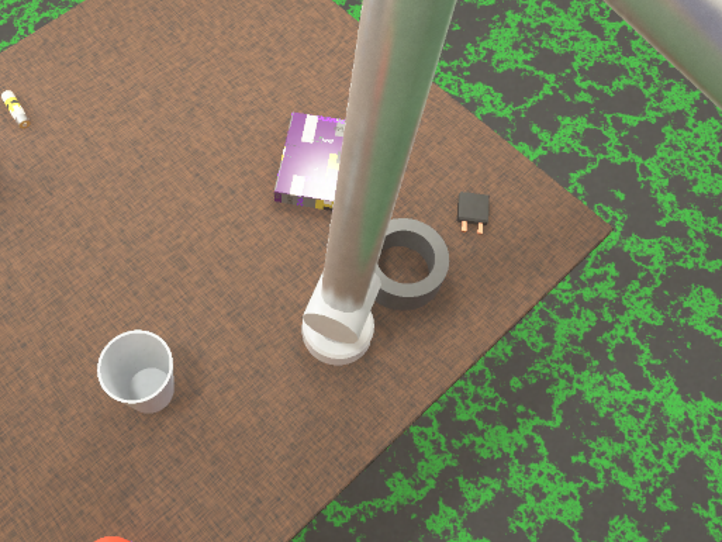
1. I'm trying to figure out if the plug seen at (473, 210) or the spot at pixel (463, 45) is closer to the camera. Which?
The plug seen at (473, 210), I think.
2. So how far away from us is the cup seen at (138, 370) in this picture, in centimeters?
Depth: 91.9 centimetres.
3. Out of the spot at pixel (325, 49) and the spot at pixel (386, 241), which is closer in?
The spot at pixel (386, 241) is closest.
